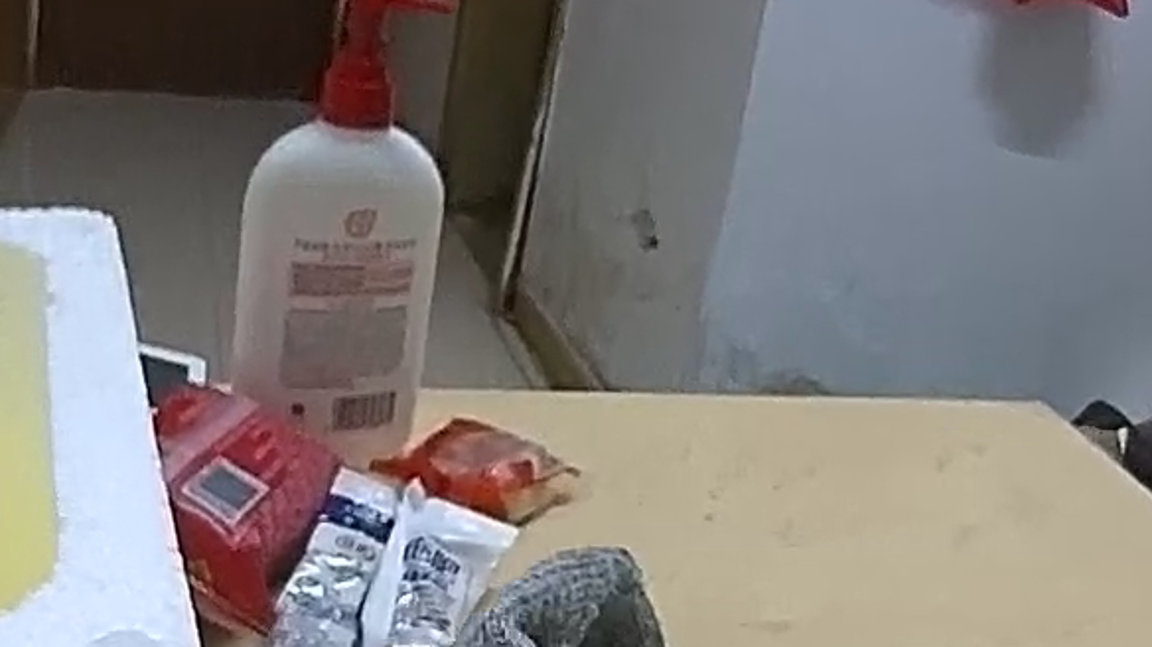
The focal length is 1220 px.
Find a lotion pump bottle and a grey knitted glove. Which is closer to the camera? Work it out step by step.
Lotion pump bottle: at (338, 263), depth ~ 46.3 cm
Grey knitted glove: at (588, 636), depth ~ 12.7 cm
Comparison: 12.7 < 46.3
Answer: grey knitted glove
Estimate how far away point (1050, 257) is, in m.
1.90
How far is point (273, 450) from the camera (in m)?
0.43
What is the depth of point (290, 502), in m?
0.41
